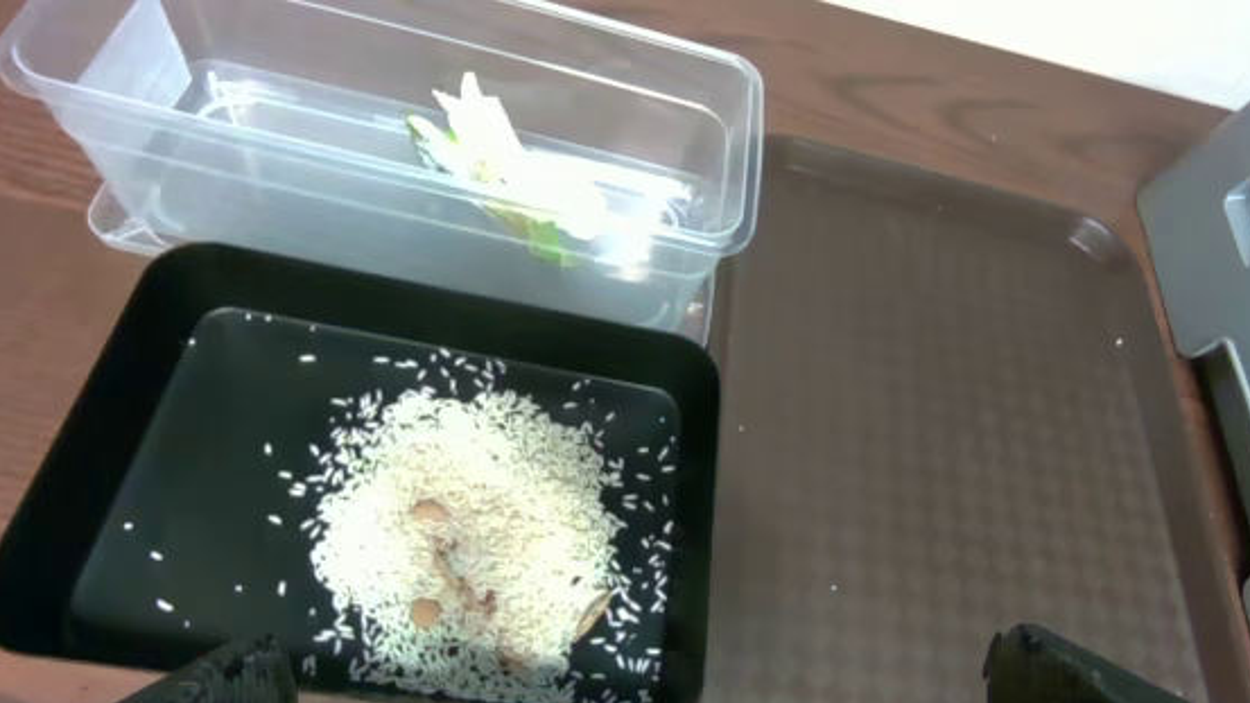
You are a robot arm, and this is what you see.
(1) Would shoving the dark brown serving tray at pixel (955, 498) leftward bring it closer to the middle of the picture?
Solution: yes
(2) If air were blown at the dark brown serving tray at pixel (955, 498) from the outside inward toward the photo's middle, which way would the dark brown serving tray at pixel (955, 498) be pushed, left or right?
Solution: left
